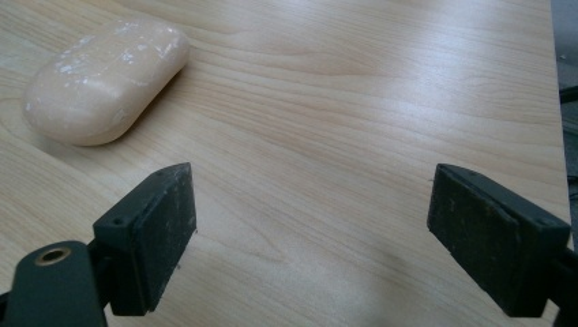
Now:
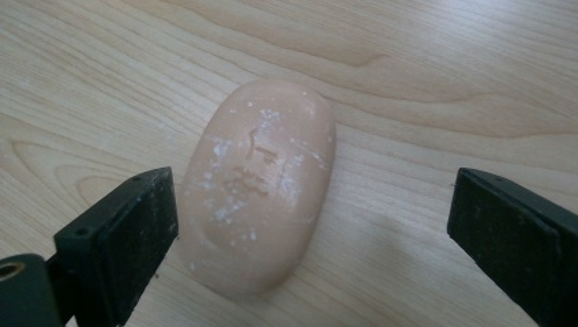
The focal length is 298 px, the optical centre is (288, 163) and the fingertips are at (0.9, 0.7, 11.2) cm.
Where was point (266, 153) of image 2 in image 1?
[118, 42]
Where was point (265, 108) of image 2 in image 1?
[129, 22]
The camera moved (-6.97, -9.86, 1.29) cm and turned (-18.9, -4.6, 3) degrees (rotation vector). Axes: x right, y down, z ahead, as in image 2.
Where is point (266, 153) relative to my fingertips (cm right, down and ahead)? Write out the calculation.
In image 1: (118, 42)
Lens distortion: small
Corrected for the turn = (118, 42) rotated by (18.9, 4.6, -3) degrees = (107, -75)
Disparity in y = -75 - 153 = -228 px
Pixels from centre = -75 - 163 = -238 px
Depth = (focal length * move down - pixels from centre * move ahead) / disparity = (298 * (-9.86) - (-238) * 1.29) / (-228) = (-2938.28 - (-307.02)) / (-228) = -2631.26 / (-228) = 11.5 cm
Right of the camera = (x - centre x) * depth / focal length = (266 - 288) * 11.5 / 298 = -0.8 cm
Down from the camera = (y - centre y) * depth / focal length = (153 - 163) * 11.5 / 298 = -0.4 cm
Offset = (right, down, depth) - fingertips = (-0.8, -0.4, 11.5) - (0.9, 0.7, 11.2) = (-1.7, -1.1, 0.3) cm
Between the fingers? maybe
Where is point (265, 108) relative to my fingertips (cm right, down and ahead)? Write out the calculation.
In image 1: (129, 22)
Lens distortion: small
Corrected for the turn = (129, 22) rotated by (18.9, 4.6, -3) degrees = (113, -105)
Disparity in y = -105 - 108 = -213 px
Pixels from centre = -105 - 163 = -268 px
Depth = (focal length * move down - pixels from centre * move ahead) / disparity = (298 * (-9.86) - (-268) * 1.29) / (-213) = (-2938.28 - (-345.72)) / (-213) = -2592.56 / (-213) = 12.2 cm
Right of the camera = (x - centre x) * depth / focal length = (265 - 288) * 12.2 / 298 = -0.9 cm
Down from the camera = (y - centre y) * depth / focal length = (108 - 163) * 12.2 / 298 = -2.3 cm
Offset = (right, down, depth) - fingertips = (-0.9, -2.3, 12.2) - (0.9, 0.7, 11.2) = (-1.8, -3.0, 1.0) cm
Between the fingers? no
